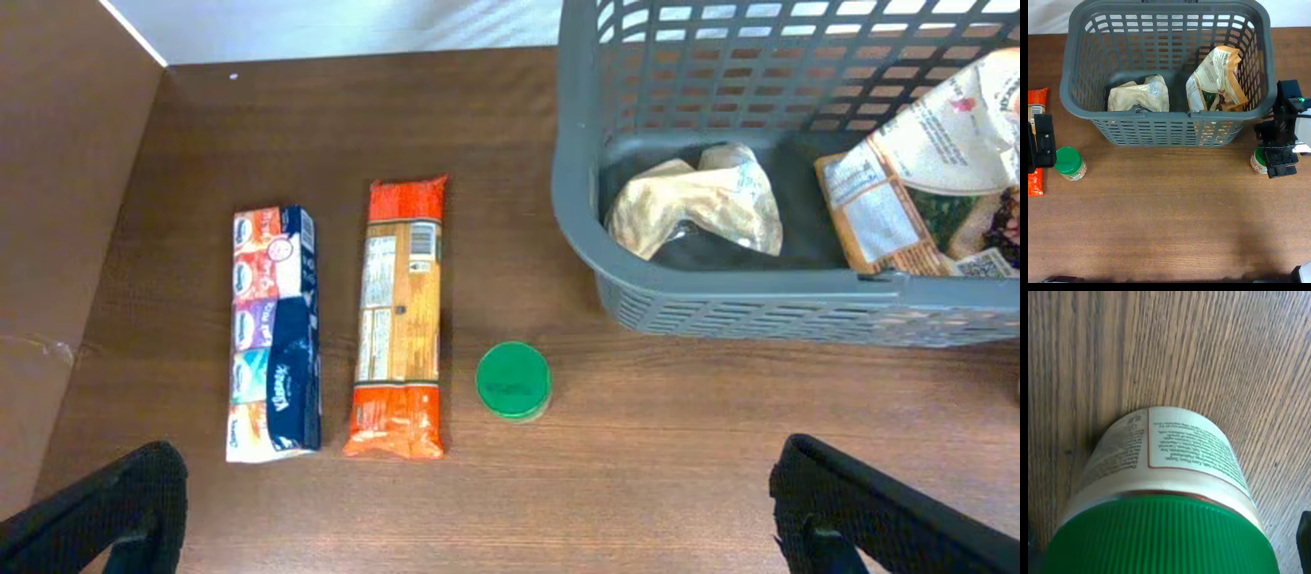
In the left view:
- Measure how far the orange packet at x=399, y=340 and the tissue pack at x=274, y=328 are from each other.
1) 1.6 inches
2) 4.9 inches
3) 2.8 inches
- 2
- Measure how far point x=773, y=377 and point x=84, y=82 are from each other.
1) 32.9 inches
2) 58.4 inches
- 1
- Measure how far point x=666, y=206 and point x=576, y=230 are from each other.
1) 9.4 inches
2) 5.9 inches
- 1
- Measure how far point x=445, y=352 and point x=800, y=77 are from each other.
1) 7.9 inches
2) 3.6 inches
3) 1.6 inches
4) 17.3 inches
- 4
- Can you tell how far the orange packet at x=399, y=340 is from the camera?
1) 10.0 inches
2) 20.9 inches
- 2
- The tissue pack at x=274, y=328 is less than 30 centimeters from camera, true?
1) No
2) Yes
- 1
